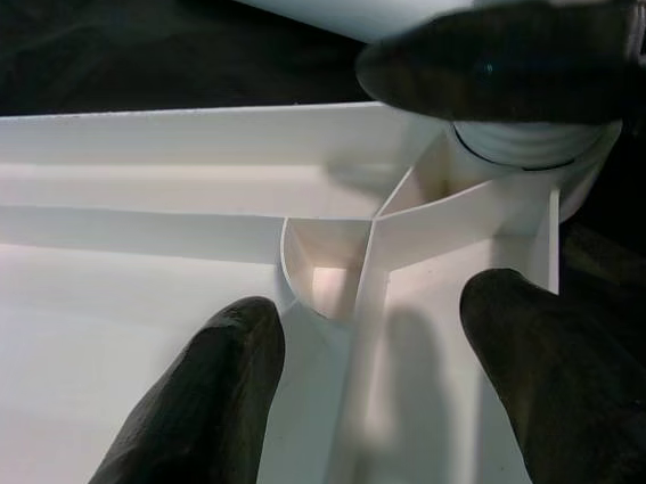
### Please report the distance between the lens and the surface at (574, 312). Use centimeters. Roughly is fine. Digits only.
7

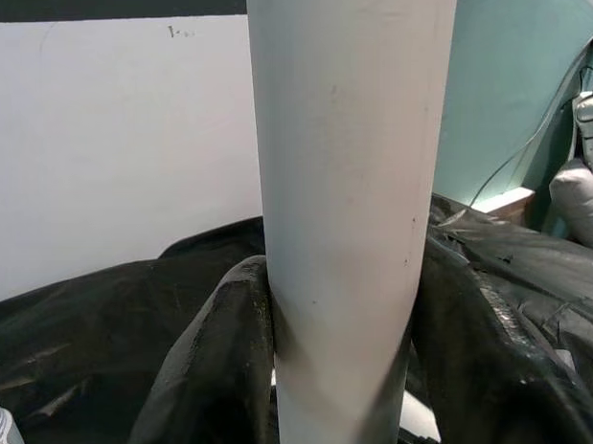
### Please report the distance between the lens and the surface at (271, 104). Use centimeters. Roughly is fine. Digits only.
7

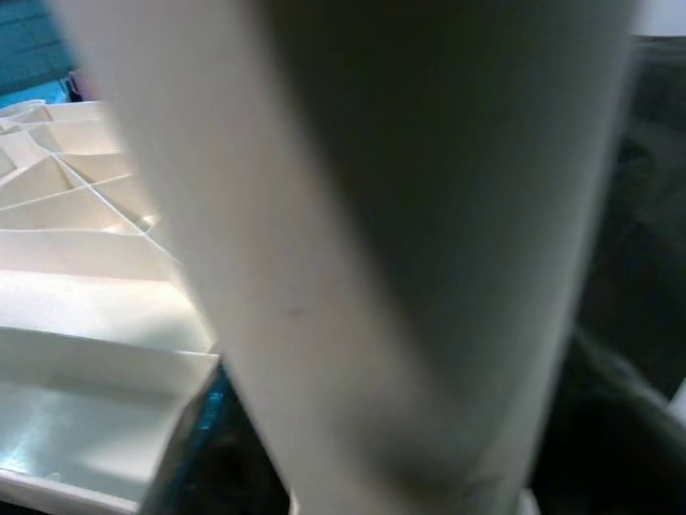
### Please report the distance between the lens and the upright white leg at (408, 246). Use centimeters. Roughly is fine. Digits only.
5

